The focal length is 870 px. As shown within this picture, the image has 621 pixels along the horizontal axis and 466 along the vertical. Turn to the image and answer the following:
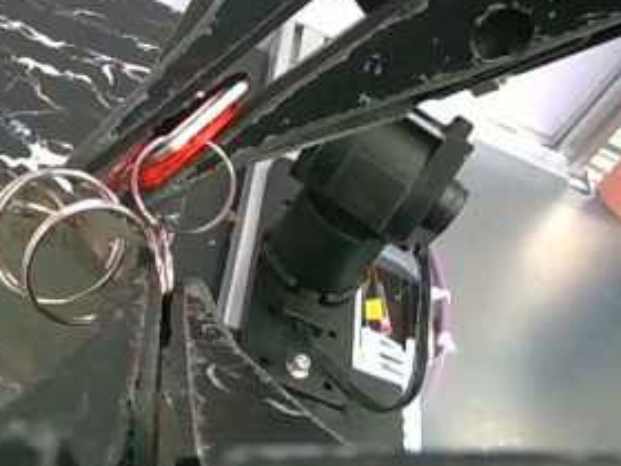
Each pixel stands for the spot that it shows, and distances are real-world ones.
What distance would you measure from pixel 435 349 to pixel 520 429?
0.069 m

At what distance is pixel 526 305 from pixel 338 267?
7.72 inches

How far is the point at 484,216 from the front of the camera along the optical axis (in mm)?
721

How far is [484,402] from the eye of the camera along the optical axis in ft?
1.875

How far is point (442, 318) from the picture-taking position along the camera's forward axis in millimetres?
601

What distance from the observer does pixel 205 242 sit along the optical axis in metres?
0.557

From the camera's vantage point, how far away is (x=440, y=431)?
0.535 m

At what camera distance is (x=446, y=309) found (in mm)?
608

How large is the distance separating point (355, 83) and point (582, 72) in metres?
0.712

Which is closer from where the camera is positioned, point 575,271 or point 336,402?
point 336,402

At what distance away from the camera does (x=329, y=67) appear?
146 mm

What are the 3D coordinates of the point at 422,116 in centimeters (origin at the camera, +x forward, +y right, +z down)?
(47.4, 5.8, -6.3)

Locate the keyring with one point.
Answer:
[65,240]

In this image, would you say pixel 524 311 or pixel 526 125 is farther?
pixel 526 125

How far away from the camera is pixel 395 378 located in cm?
54.8

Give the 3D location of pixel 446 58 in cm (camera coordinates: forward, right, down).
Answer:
(14.0, 2.1, -2.8)

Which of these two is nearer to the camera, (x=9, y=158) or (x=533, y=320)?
(x=9, y=158)
